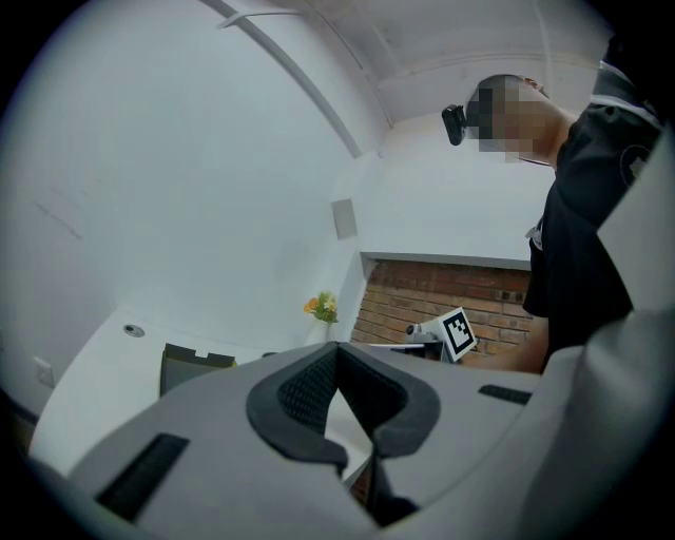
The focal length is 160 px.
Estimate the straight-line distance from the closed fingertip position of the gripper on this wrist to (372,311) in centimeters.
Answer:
78.5

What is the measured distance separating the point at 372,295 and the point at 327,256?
34.2 centimetres

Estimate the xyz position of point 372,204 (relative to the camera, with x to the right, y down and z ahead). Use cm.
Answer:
(22.3, -41.1, 94.0)

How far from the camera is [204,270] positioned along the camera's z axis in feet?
1.512

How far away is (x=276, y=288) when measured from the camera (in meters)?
0.681

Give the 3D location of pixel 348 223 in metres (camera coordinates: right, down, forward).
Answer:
(0.064, -0.260, 0.862)

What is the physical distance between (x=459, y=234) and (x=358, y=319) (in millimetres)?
672

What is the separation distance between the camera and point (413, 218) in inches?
30.07

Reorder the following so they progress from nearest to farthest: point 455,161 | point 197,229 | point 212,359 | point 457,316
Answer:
point 457,316, point 212,359, point 197,229, point 455,161

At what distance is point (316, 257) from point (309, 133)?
693 mm

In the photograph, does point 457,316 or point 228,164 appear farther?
point 228,164

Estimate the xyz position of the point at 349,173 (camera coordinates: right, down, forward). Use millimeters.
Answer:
(79, -609, 915)

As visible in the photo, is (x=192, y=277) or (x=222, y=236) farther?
(x=222, y=236)

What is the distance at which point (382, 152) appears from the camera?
3.827 feet

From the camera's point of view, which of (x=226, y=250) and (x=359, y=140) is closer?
(x=226, y=250)

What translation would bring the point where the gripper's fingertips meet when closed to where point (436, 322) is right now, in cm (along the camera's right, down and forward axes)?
(14.0, 2.5, 9.9)

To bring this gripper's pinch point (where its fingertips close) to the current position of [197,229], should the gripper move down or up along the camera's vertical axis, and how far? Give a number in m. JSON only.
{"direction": "up", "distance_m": 0.190}

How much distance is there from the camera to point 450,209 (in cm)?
66.4

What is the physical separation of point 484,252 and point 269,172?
960mm

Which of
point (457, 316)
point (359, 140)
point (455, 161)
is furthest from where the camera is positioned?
point (359, 140)

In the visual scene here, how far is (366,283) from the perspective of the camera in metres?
0.944

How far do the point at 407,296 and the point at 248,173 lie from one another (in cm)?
91.8

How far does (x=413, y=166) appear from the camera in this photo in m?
0.914

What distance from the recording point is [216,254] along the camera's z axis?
0.489m

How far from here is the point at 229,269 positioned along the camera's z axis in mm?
528

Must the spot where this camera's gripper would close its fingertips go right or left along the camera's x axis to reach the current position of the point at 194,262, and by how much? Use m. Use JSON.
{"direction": "left", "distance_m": 0.489}

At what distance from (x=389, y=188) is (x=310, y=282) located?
30.75 inches
